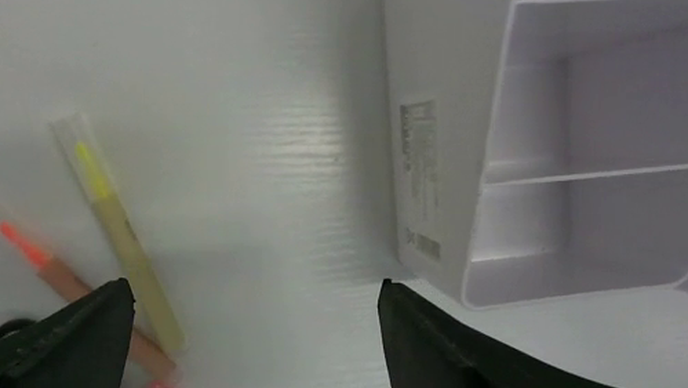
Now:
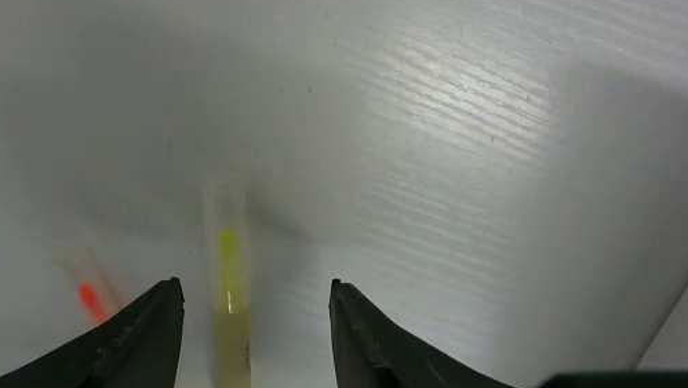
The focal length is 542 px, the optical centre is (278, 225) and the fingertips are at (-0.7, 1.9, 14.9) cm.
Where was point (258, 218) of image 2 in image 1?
[99, 129]
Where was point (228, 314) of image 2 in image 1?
[102, 200]
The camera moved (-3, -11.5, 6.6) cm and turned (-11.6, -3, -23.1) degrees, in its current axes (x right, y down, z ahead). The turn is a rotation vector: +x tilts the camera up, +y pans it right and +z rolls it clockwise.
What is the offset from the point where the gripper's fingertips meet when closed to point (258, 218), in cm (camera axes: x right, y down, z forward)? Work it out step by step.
Match in image 1: (99, 129)
Lens distortion: small
With the camera's turn undone = (99, 129) rotated by (11.6, 3, 23.1) degrees = (195, -47)
Parallax in y = -47 - 218 = -265 px
Pixels from centre = -47 - 225 = -272 px
Depth = (focal length * move down - pixels from centre * move ahead) / parallax = (542 * (-11.5) - (-272) * 6.6) / (-265) = (-6233 - (-1795.2)) / (-265) = -4437.8 / (-265) = 16.7 cm
Right of the camera = (x - centre x) * depth / focal length = (258 - 278) * 16.7 / 542 = -0.6 cm
Down from the camera = (y - centre y) * depth / focal length = (218 - 225) * 16.7 / 542 = -0.2 cm
From the fingertips = (right, down, depth) - fingertips = (-0.6, -0.2, 16.7) - (-0.7, 1.9, 14.9) = (0.1, -2.1, 1.8) cm
Would the fingertips close on that exact spot? no
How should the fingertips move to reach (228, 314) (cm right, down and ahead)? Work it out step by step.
Match in image 1: (102, 200)
Lens distortion: small
With the camera's turn undone = (102, 200) rotated by (11.6, 3, 23.1) degrees = (172, 27)
Parallax in y = 27 - 314 = -287 px
Pixels from centre = 27 - 225 = -198 px
Depth = (focal length * move down - pixels from centre * move ahead) / parallax = (542 * (-11.5) - (-198) * 6.6) / (-287) = (-6233 - (-1306.8)) / (-287) = -4926.2 / (-287) = 17.2 cm
Right of the camera = (x - centre x) * depth / focal length = (228 - 278) * 17.2 / 542 = -1.6 cm
Down from the camera = (y - centre y) * depth / focal length = (314 - 225) * 17.2 / 542 = 2.8 cm
From the fingertips = (right, down, depth) - fingertips = (-1.6, 2.8, 17.2) - (-0.7, 1.9, 14.9) = (-0.9, 0.9, 2.3) cm
Would the fingertips close on that exact spot? no
